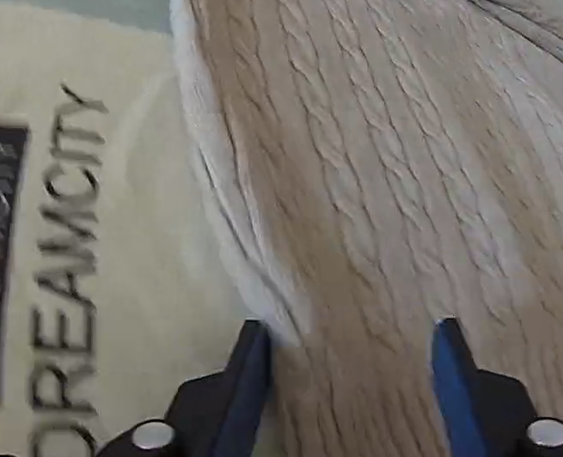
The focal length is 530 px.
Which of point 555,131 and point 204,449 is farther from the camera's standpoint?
point 555,131

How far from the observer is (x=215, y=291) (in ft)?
0.435

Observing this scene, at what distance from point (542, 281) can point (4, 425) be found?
181 mm

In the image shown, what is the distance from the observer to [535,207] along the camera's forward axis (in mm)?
214

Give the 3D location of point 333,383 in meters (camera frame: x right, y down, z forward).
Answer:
(0.012, 0.038, 0.126)

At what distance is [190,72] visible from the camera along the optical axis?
15.1 cm

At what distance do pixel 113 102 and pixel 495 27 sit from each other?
0.864 ft

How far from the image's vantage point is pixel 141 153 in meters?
0.143

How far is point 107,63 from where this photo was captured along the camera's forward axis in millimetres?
153

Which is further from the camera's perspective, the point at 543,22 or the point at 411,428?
the point at 543,22

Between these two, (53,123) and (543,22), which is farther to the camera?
(543,22)

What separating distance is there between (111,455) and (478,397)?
0.213 ft

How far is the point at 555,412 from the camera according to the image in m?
0.152

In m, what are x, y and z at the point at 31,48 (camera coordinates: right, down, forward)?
(-0.078, -0.053, 0.142)

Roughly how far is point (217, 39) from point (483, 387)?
13.1 cm

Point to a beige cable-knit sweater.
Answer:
[409,128]

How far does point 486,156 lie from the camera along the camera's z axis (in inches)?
8.20

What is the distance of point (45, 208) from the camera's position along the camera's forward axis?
0.123m
